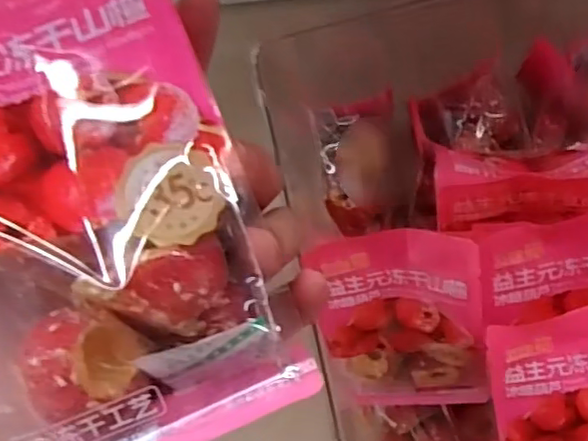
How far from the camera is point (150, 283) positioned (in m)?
0.15

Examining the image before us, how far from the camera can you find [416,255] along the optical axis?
272 millimetres

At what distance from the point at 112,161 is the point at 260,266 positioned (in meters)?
0.04

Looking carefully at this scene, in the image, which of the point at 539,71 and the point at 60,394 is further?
the point at 539,71

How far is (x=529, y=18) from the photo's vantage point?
38.8 centimetres

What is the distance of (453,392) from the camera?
1.153 ft

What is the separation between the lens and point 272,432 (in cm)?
49.8

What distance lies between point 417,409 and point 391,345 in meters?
0.09

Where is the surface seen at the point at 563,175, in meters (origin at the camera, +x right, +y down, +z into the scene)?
(0.115, -0.019, 0.262)

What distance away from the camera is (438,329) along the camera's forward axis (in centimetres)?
29.0

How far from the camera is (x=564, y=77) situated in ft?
1.25

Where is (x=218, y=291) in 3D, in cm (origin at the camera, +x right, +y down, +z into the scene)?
(-1.8, 1.8, 16.3)

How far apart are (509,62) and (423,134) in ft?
0.23

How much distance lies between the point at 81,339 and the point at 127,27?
0.08 m

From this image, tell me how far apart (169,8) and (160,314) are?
7.8cm

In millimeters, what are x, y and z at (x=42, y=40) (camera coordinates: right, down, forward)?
(-61, -44, 172)

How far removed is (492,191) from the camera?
0.895 feet

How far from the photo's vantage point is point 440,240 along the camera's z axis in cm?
26.0

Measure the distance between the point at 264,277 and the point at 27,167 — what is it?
0.199ft
